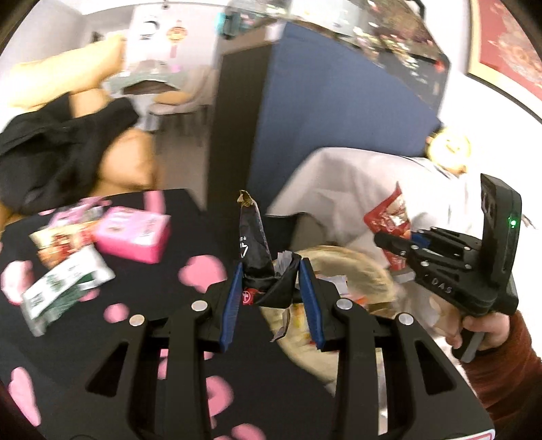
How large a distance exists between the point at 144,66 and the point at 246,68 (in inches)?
99.50

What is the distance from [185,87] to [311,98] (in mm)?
2003

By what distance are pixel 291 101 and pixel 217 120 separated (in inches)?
15.06

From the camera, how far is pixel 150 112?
5.173ft

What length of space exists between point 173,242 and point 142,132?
32.9 centimetres

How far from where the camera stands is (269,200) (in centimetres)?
52.8

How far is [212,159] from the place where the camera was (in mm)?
768

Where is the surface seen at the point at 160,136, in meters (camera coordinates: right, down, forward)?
(-1.360, -1.032, 2.182)

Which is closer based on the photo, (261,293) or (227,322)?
(227,322)

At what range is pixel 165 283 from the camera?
0.267m

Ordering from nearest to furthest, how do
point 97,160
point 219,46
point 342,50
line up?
point 342,50, point 97,160, point 219,46

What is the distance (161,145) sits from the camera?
6.414 feet

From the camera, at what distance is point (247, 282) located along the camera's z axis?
0.115m

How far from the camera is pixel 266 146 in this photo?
16.84 inches

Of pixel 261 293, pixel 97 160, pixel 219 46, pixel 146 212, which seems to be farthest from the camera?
pixel 219 46

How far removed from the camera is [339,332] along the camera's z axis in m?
0.066

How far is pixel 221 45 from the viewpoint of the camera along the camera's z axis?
270.9 cm

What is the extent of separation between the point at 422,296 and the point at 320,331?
376 millimetres

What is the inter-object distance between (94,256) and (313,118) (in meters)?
0.499

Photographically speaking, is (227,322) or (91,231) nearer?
(227,322)

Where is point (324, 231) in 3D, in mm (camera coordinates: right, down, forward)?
(133, 29, 510)

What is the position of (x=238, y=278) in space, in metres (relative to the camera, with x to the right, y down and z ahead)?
(-0.016, 0.030, 0.103)
